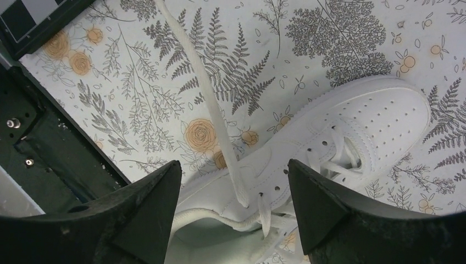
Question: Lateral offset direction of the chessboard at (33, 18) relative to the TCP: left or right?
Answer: Left

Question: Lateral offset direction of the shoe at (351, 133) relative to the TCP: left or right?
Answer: Right

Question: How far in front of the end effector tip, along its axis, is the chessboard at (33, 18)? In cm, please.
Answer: 19.1 cm

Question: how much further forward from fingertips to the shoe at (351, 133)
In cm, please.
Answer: 3.9 cm

